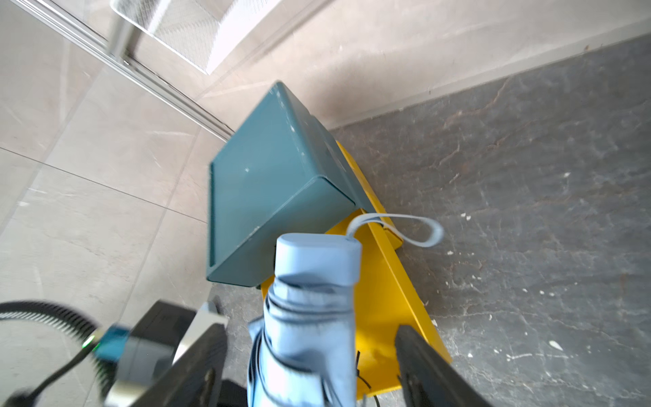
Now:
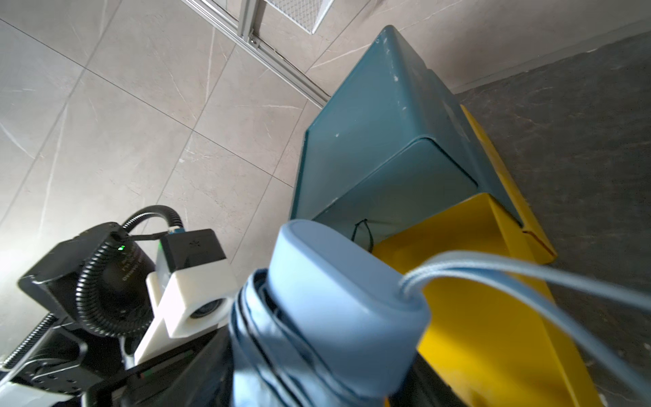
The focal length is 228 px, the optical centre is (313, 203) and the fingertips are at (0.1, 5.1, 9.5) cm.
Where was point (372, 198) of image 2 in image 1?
[285, 223]
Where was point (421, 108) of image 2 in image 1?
[314, 153]
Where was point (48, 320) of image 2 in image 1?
out of view
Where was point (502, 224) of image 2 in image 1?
[372, 227]
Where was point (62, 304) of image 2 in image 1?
out of view
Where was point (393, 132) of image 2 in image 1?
[296, 172]
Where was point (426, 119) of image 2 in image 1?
[318, 161]
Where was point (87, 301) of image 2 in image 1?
out of view
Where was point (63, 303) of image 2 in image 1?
out of view
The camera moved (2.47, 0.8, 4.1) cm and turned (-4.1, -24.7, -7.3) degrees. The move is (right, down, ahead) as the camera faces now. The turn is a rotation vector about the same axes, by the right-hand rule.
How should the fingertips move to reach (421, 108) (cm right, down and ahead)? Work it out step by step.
Same point in image 1: (314, 153)
Lens distortion: small
With the camera's turn undone = (314, 153) rotated by (4.1, 24.7, 7.3) degrees = (429, 136)
Parallax in y = 136 - 108 = 28 px
Pixels from centre = 136 - 203 = -67 px
Depth = (focal length * move down - pixels from centre * move ahead) / parallax = (228 * 0.8 - (-67) * 4.1) / 28 = (182.4 - (-274.7)) / 28 = 457.1 / 28 = 16.3 cm
Right of the camera ~ 7.8 cm
Down from the camera ~ -6.4 cm
From the fingertips = (right, down, depth) - fingertips = (7.8, -6.4, 16.3) - (0.1, 5.1, 9.5) = (7.7, -11.5, 6.8) cm
Would the fingertips close on that exact spot? no
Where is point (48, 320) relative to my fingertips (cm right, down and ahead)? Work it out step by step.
Same point in image 1: out of view, so can't triangulate
Estimated depth ~ 16.4 cm
Right of the camera ~ -19.1 cm
Down from the camera ~ 7.8 cm
From the fingertips = (right, down, depth) - fingertips = (-19.1, 7.8, 16.4) - (0.1, 5.1, 9.5) = (-19.2, 2.7, 6.9) cm
Would the fingertips close on that exact spot? no
